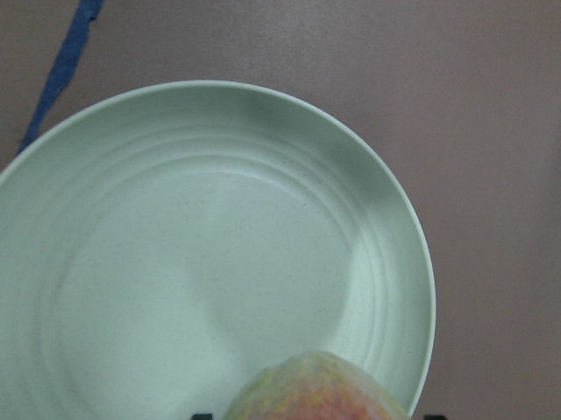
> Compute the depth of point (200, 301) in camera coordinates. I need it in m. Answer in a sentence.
Point (200, 301) sits 0.211 m from the camera.
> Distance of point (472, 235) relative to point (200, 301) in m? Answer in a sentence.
The Euclidean distance from point (200, 301) to point (472, 235) measures 0.172 m.
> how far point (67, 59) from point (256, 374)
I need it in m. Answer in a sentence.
The Euclidean distance from point (67, 59) to point (256, 374) measures 0.187 m.
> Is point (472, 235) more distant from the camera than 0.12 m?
yes
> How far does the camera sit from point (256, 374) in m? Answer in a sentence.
In this image, the depth of point (256, 374) is roughly 0.218 m.
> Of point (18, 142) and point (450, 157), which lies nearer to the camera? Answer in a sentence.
Checking point (18, 142) against point (450, 157), the one with less depth is point (18, 142).
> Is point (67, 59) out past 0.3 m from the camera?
no
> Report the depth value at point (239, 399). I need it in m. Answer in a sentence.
In camera coordinates, point (239, 399) has a depth of 0.212 m.
